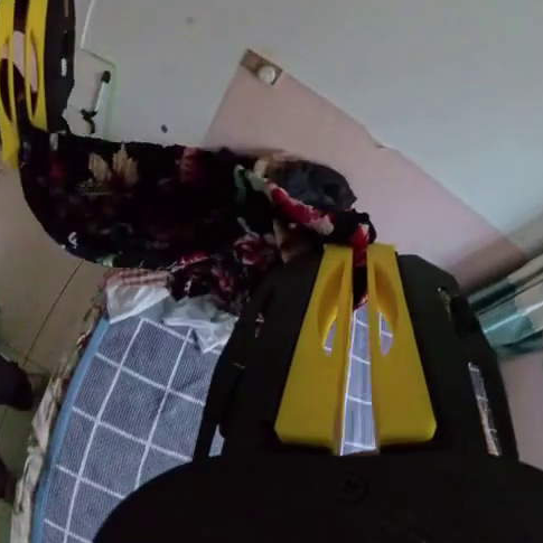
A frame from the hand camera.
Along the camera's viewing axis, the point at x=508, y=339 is 139 cm out.
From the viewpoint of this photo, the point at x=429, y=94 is 95 cm away.
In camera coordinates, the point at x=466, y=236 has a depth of 139 cm.
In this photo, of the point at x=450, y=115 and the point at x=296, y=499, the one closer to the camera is the point at x=296, y=499.
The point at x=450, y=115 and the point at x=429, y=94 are 13 cm apart.
